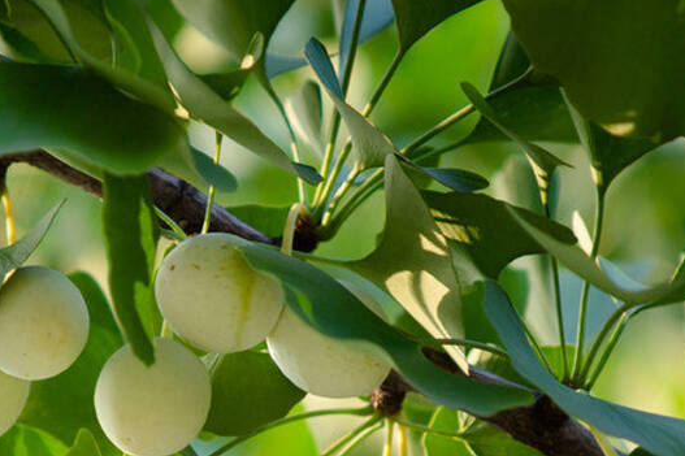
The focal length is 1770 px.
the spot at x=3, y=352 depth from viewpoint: 352 millimetres
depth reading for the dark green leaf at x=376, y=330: 315 millimetres
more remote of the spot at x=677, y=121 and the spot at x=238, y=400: the spot at x=238, y=400
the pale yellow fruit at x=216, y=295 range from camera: 332 millimetres
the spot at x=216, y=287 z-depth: 332 millimetres
